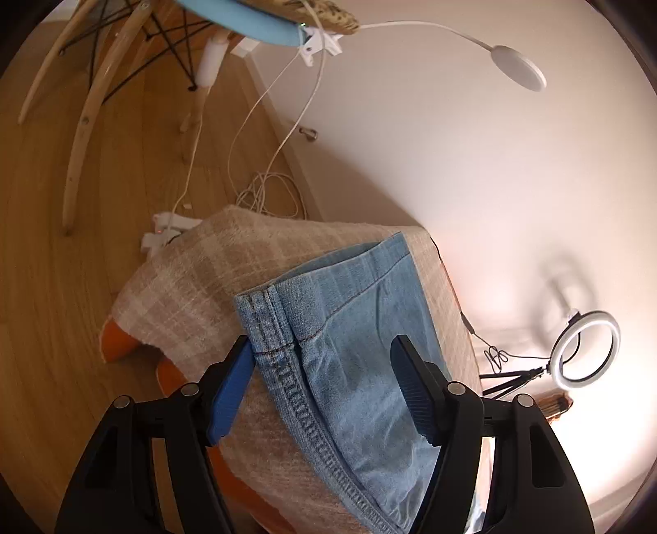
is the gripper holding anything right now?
no, its jaws are open with nothing gripped between them, just over the folded denim.
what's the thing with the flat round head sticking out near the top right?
a white desk lamp
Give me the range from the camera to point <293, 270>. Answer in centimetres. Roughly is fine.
15 cm.
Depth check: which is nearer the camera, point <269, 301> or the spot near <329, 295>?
Point <269, 301>.
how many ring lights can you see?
there's one ring light.
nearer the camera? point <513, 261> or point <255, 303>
Point <255, 303>.
